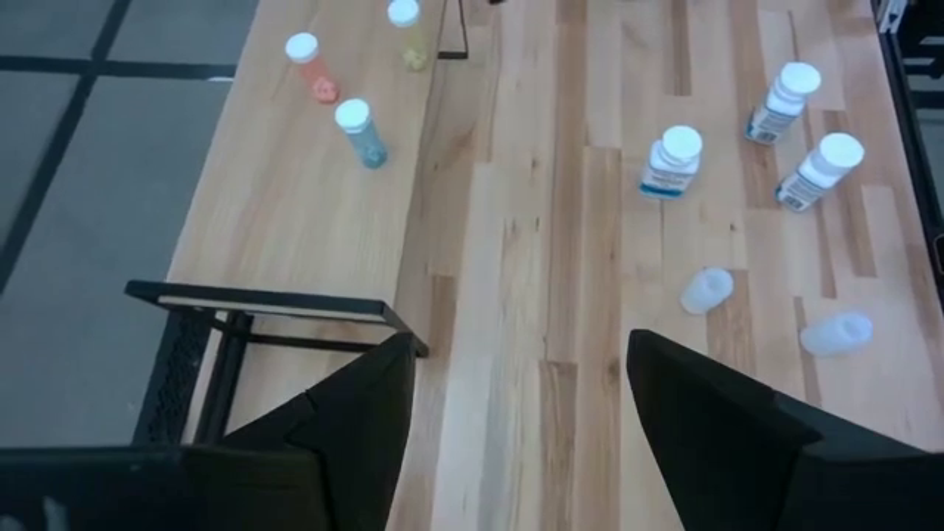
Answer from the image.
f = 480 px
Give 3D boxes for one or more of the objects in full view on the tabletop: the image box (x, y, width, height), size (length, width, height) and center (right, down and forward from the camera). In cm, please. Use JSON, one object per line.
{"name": "translucent white bottle", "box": [799, 313, 74, 44], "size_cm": [3.0, 3.0, 6.3], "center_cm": [34.4, 6.9, 44.7]}
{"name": "translucent white bottle", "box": [680, 267, 55, 49], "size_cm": [3.4, 3.1, 6.1], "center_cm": [23.1, 2.7, 47.3]}
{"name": "translucent white bottle", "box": [774, 133, 90, 79], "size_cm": [4.6, 3.8, 8.5], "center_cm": [35.9, -9.4, 49.5]}
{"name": "translucent white bottle", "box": [640, 125, 62, 74], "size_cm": [4.7, 4.1, 8.4], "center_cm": [21.1, -10.7, 51.3]}
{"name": "translucent white bottle", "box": [746, 62, 76, 83], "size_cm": [4.5, 4.0, 8.5], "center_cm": [34.1, -17.5, 52.7]}

